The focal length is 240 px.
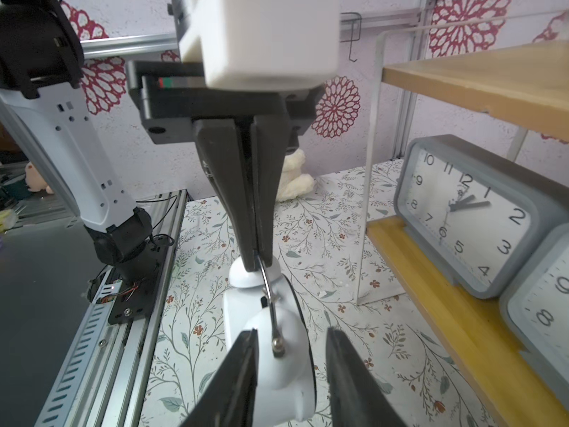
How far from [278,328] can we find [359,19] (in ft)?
2.346

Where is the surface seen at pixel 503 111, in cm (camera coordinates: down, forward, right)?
(-5.0, 12.0, 11.5)

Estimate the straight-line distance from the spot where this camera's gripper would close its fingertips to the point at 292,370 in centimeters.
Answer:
3.1

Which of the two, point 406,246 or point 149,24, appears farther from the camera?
point 149,24

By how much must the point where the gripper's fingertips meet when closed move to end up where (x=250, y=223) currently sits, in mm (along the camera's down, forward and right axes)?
(-44, 36, -22)

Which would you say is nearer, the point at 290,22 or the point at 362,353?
the point at 290,22

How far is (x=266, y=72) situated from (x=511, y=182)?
21.5cm

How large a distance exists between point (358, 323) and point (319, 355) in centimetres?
7.9

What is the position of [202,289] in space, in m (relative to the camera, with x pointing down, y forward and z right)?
(0.136, 0.469, -0.158)

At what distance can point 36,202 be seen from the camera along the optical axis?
0.803 m

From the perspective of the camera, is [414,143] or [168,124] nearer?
[168,124]

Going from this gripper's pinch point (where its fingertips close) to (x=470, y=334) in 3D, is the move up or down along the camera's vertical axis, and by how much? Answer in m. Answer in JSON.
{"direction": "down", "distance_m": 0.046}

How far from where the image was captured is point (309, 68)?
0.200ft

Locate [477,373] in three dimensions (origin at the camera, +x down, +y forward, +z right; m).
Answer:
(0.113, 0.178, 0.146)

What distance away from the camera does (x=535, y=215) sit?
0.160m

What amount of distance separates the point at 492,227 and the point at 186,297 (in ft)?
1.527

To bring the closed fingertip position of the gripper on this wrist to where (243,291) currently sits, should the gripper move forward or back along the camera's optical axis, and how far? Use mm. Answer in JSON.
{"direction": "forward", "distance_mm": 52}

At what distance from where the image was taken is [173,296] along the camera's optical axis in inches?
18.22

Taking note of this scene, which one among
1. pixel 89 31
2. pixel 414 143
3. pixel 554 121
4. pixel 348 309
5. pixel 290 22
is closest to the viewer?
pixel 290 22

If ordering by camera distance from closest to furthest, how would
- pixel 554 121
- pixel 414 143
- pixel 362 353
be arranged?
pixel 554 121
pixel 414 143
pixel 362 353

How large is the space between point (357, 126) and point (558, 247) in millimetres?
684

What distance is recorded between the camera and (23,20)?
0.774ft

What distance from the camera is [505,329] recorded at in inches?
7.80

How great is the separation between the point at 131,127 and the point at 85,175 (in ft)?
1.263

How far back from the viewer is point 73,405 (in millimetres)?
341

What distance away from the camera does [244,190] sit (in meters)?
0.125

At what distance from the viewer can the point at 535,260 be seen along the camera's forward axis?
0.170m
